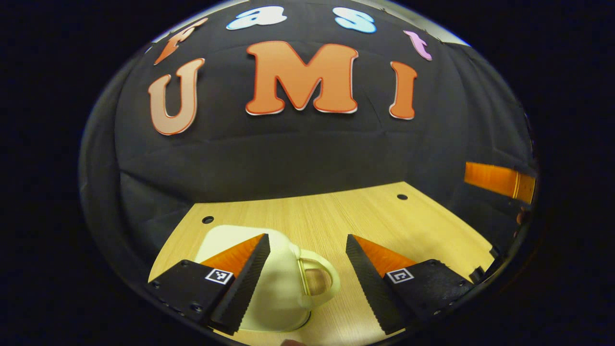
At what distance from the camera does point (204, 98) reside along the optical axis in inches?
15.32

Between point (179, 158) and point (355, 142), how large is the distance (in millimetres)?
757

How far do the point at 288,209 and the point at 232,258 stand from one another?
535 mm

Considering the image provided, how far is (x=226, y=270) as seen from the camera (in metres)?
0.078

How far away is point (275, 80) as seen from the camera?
0.411 meters

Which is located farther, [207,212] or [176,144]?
[207,212]

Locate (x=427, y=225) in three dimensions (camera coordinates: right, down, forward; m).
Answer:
(0.462, 0.218, 0.424)

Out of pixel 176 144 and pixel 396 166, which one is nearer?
pixel 176 144

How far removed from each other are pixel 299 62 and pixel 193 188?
2.435 feet

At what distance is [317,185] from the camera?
26.47 inches

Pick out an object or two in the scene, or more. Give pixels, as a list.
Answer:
- little cream suitcase (274, 288)

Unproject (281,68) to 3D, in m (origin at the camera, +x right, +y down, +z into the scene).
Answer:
(-0.083, -0.404, 0.389)

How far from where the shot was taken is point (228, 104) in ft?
1.389

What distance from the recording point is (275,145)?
543 millimetres

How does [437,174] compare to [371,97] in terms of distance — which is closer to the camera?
[371,97]

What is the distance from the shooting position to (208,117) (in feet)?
1.417

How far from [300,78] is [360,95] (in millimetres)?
233

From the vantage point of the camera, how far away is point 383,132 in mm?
577
